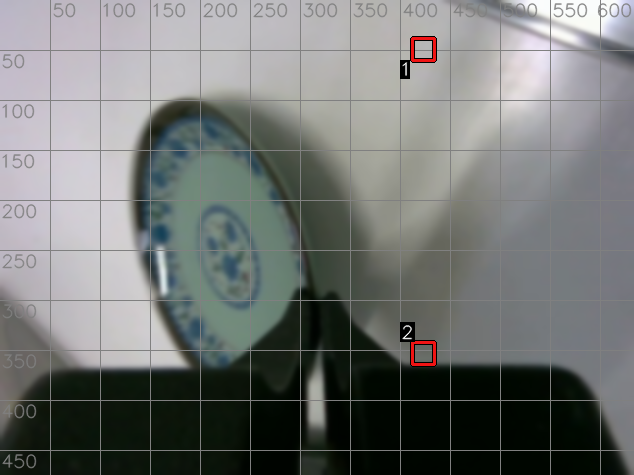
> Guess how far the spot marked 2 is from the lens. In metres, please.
0.159 meters.
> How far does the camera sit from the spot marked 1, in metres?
0.121 meters.
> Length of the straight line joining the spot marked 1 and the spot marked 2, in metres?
0.113 meters.
